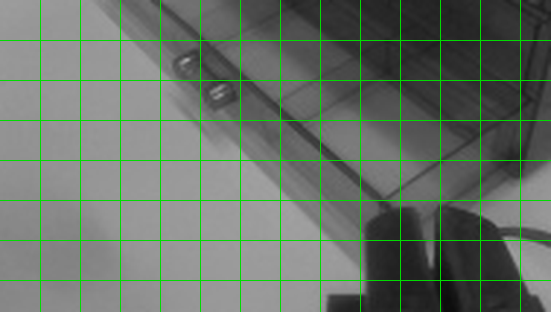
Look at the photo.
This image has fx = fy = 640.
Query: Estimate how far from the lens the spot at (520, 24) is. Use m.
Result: 0.205 m
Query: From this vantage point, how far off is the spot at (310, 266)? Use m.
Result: 0.228 m
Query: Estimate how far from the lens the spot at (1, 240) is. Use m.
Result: 0.255 m
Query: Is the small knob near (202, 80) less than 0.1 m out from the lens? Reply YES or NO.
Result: NO
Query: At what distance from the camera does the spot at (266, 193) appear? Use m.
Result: 0.255 m
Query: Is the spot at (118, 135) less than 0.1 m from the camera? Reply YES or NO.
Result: NO
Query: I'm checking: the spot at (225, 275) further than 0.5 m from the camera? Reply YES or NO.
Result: NO
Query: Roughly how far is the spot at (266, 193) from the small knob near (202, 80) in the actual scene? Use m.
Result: 0.060 m
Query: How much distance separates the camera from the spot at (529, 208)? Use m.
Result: 0.233 m
